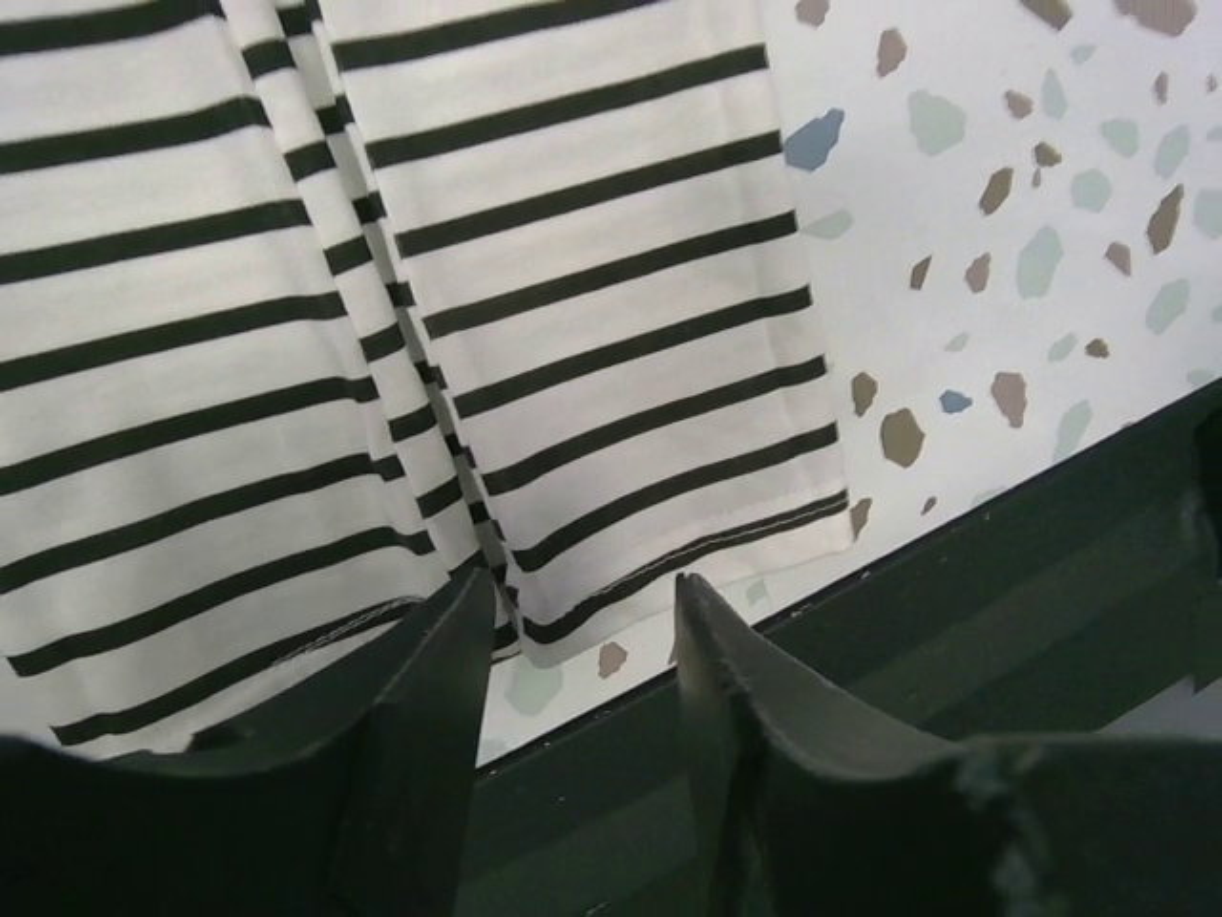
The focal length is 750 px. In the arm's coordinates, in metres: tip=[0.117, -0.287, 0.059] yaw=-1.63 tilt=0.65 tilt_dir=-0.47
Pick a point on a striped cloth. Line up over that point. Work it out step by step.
Striped cloth: at (392, 295)
Spot straight below the gripper: (535, 516)
Offset right in the image ~ -0.031 m
Offset up in the image ~ 0.055 m
Image right, in the arm's axes = (cos(yaw), sin(yaw)) = (cos(-1.63), sin(-1.63)) = (-0.059, -0.998)
Image up, in the arm's axes = (-sin(yaw), cos(yaw)) = (0.998, -0.059)
Move = offset right * image right + offset up * image up = -0.031 * (-0.059, -0.998) + 0.055 * (0.998, -0.059) = (0.057, 0.028) m
New position = tip + move = (0.117, -0.287) + (0.057, 0.028) = (0.174, -0.259) m
Distance to move = sqrt(0.057**2 + 0.028**2) = 0.064 m
Lined up already (within 0.02 m)? 0.064 >= 0.02, so no
